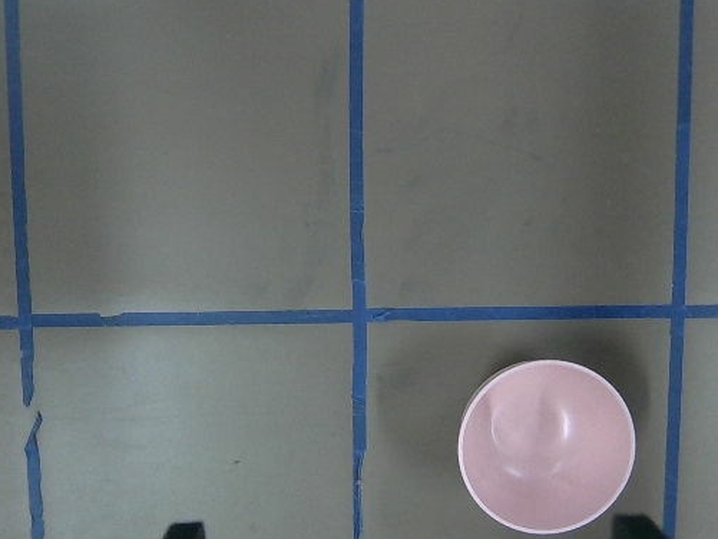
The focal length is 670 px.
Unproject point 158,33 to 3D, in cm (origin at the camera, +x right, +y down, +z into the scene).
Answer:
(-14.0, -16.5, 47.0)

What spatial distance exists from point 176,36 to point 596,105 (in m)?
0.301

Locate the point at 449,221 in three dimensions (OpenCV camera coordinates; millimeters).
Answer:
(65, -35, 484)

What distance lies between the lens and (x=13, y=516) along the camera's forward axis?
19.23 inches

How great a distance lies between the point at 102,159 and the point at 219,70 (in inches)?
4.12

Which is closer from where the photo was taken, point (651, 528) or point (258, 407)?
point (651, 528)

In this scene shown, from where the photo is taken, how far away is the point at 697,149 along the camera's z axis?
1.591 ft

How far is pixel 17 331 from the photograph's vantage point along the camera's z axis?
1.577ft

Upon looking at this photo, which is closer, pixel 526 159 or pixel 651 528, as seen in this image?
pixel 651 528

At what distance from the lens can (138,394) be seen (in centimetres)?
48.6

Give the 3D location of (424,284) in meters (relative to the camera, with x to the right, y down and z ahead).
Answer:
(0.048, 0.011, 0.486)

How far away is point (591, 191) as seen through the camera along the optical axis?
485 mm

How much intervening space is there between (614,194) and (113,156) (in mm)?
360

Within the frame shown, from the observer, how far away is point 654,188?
0.486 metres

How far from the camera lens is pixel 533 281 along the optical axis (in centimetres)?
48.9

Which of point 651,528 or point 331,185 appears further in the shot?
point 331,185

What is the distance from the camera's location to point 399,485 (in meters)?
0.496

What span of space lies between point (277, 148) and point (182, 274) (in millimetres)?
114

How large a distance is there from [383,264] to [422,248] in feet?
0.099

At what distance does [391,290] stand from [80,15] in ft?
0.955

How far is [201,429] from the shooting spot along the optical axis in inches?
19.23
